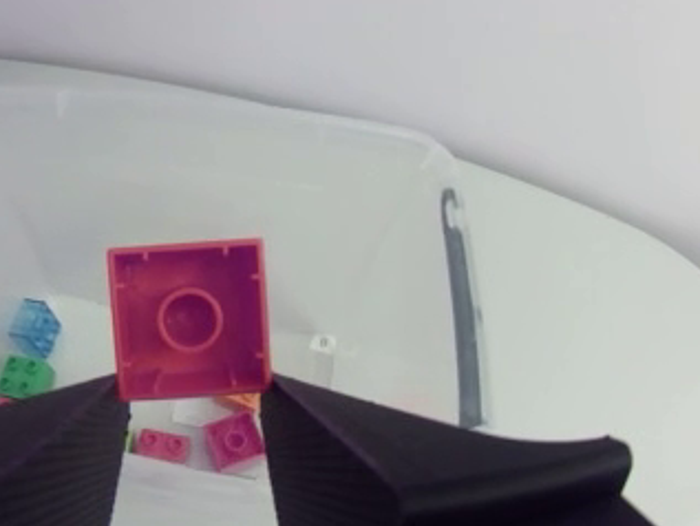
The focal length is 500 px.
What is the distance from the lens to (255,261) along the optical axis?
0.101 m

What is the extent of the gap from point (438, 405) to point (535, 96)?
39.1 centimetres

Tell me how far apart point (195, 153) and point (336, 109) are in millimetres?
315

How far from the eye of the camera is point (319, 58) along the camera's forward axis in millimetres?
497

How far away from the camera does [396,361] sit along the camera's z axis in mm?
278

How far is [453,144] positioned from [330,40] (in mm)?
179

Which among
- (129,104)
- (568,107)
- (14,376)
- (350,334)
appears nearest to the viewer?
(129,104)

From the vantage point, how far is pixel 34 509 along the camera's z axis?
4.1cm

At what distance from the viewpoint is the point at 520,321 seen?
434 millimetres

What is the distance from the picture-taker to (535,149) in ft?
1.761

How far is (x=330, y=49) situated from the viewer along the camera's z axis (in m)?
0.487

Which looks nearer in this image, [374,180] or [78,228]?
[374,180]

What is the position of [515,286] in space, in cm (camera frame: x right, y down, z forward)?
(15.8, 2.2, 45.7)

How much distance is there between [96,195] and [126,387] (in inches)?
8.81

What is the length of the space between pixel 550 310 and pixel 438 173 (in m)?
0.262

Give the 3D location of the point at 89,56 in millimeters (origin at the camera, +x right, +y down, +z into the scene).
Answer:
(-305, -258, 517)

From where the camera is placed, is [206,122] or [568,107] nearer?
[206,122]

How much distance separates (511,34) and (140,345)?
18.42 inches

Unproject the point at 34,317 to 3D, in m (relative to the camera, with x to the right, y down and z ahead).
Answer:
(-0.214, 0.039, 0.295)

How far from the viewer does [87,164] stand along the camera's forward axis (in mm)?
258

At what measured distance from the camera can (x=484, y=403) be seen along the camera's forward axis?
183 mm

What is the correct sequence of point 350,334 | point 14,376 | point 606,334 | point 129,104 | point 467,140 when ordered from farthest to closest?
point 467,140 → point 606,334 → point 350,334 → point 14,376 → point 129,104

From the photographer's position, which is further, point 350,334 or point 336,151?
point 350,334
